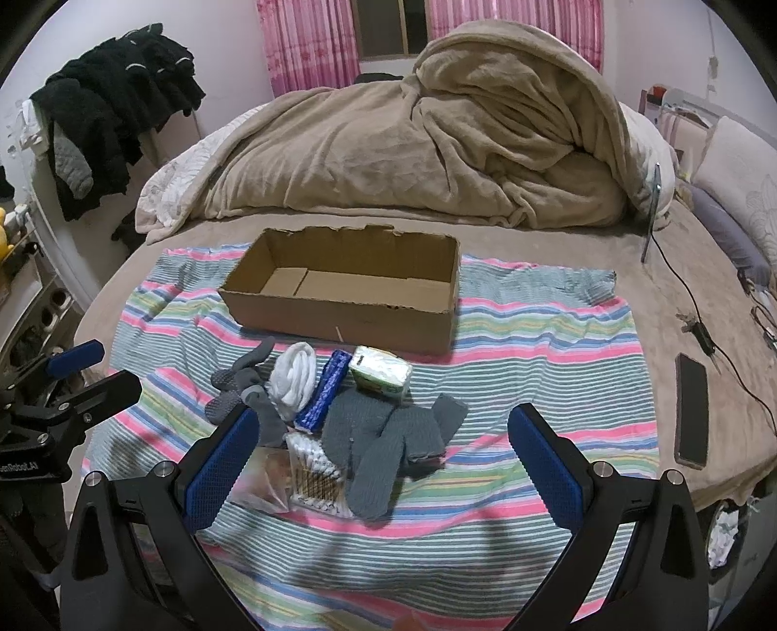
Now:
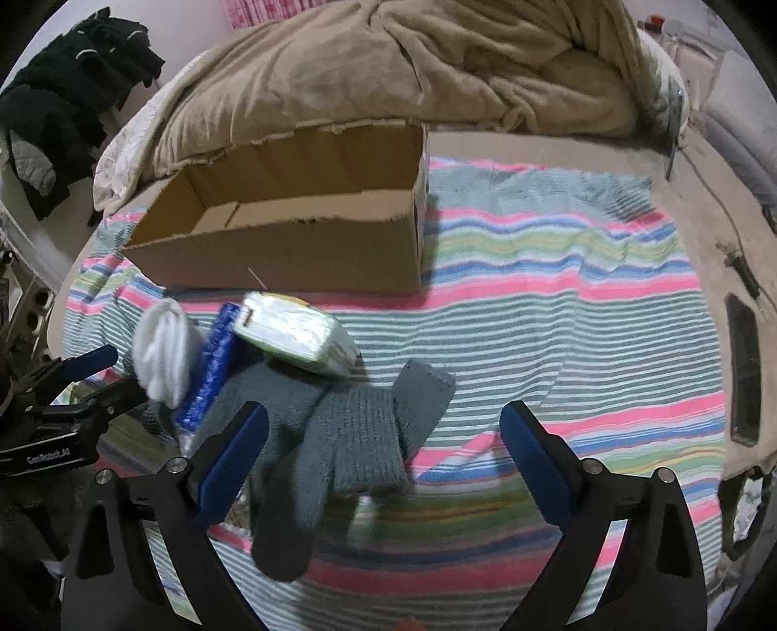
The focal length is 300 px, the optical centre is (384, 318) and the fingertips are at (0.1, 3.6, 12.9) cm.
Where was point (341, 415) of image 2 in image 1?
[407, 421]
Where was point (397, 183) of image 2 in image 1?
[434, 277]
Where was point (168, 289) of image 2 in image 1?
[245, 327]
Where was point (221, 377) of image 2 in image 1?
[331, 395]
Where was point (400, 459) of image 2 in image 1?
[443, 446]
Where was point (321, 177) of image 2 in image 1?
[379, 263]
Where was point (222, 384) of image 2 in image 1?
[332, 399]
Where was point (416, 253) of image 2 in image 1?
[451, 331]
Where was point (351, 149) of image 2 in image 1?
[406, 248]
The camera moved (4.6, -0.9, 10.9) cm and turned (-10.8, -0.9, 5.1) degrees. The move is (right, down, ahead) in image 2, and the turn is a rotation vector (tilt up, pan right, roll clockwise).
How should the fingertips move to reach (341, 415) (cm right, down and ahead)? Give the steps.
In image 1: (407, 421)
Lens distortion: small
Corrected for the turn = (407, 421) rotated by (10.8, 0.9, -5.1) degrees = (417, 359)
Shift in x = 417 − 341 = 76 px
Pixels from centre = 417 − 384 = 33 px
Depth = (focal length × move right − pixels from centre × move ahead) / shift = (300 × 4.6 − 33 × 10.9) / 76 = (1380 − 359.7) / 76 = 1020.3 / 76 = 13.4 cm
Right of the camera ≈ -2.0 cm
Down from the camera ≈ 4.6 cm
From the fingertips = (right, down, depth) − fingertips = (-2.0, 4.6, 13.4) − (0.1, 3.6, 12.9) = (-2.1, 1.0, 0.5) cm
If I closed now, would that point be between the fingertips? maybe
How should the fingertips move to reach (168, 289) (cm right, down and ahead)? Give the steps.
In image 1: (245, 327)
Lens distortion: too large to triangulate
Estimated depth ≈ 24.4 cm
Right of the camera ≈ -21.8 cm
Down from the camera ≈ -2.9 cm
From the fingertips = (right, down, depth) − fingertips = (-21.8, -2.9, 24.4) − (0.1, 3.6, 12.9) = (-21.9, -6.5, 11.5) cm
If I closed now, would that point be between the fingertips? no
